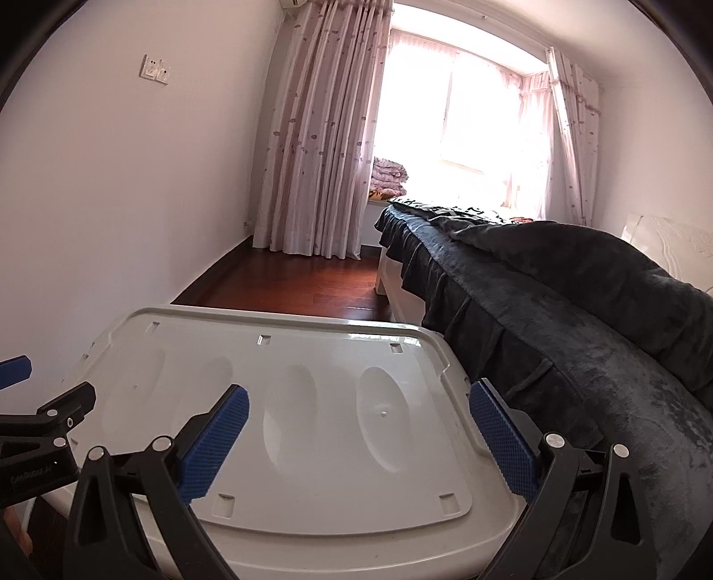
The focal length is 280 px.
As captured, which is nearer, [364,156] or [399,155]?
[364,156]

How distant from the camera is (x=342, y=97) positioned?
1.482 meters

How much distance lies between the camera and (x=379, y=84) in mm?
1462

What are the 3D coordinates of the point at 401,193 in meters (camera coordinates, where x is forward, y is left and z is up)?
(2.032, -0.331, 0.928)

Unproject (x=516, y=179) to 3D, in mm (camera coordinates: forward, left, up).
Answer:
(2342, -1672, 1393)

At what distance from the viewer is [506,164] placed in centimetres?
230.3

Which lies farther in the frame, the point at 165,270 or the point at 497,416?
the point at 165,270

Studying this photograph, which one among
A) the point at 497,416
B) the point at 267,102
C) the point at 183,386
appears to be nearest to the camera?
the point at 497,416

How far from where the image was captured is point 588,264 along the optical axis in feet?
1.126

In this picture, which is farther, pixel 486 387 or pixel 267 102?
pixel 267 102

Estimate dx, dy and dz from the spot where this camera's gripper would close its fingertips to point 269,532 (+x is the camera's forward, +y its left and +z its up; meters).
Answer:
(0.046, 0.082, -0.163)

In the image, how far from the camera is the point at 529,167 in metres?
2.118

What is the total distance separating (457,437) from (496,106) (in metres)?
3.129

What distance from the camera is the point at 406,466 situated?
26.9 centimetres

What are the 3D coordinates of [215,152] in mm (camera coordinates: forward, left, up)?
(1084, 734, 798)

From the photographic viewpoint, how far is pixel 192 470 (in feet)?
0.193

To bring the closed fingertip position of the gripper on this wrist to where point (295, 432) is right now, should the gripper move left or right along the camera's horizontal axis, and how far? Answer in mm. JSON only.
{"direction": "left", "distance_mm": 76}

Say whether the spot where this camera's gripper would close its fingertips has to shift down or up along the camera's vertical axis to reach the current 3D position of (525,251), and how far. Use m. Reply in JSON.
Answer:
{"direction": "up", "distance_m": 0.149}

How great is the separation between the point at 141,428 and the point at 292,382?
8.78 inches

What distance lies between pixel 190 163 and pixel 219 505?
1237 millimetres

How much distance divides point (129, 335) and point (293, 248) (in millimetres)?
1659

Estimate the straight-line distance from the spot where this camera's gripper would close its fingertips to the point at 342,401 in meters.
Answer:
0.238

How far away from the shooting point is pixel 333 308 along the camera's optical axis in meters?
1.359

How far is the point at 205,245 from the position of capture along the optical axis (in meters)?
1.238

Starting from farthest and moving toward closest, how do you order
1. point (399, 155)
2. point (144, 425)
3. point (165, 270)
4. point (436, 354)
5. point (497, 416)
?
point (399, 155), point (165, 270), point (436, 354), point (144, 425), point (497, 416)

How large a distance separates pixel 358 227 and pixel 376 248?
0.926ft

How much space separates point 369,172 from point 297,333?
5.500ft
